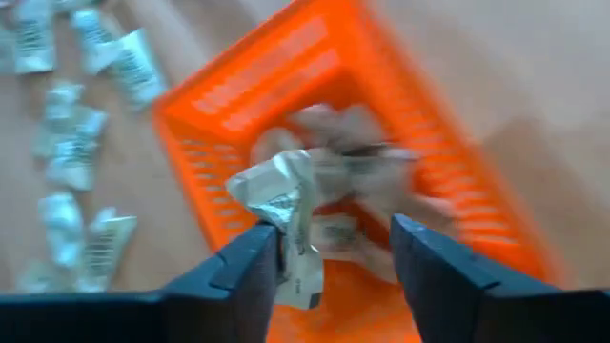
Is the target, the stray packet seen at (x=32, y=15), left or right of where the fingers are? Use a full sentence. With the gripper as reference, the stray packet seen at (x=32, y=15) sits to the left.
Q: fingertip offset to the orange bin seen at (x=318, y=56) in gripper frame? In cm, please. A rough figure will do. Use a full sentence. The hand-frame displacement from the fingertips to the orange bin seen at (x=318, y=56) is 1 cm to the left, 6 cm up and 9 cm forward.
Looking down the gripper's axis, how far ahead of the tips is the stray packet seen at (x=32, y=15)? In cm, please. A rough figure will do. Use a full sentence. Along where the gripper points, the separation between its tips and the stray packet seen at (x=32, y=15) is 19 cm.
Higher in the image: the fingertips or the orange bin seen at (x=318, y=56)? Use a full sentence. The orange bin seen at (x=318, y=56) is higher in the image.
